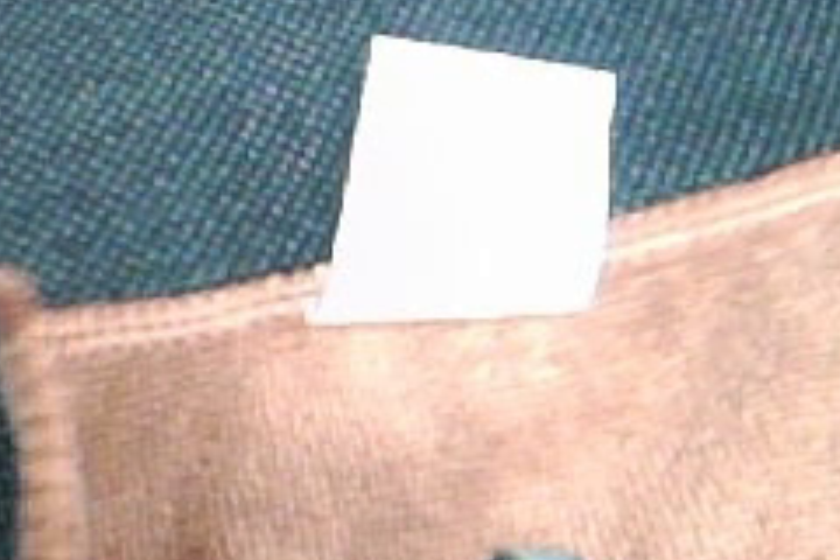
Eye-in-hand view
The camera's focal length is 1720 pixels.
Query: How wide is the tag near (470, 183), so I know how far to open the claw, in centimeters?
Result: 2.9 centimeters.
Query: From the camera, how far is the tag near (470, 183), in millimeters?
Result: 185 millimeters.
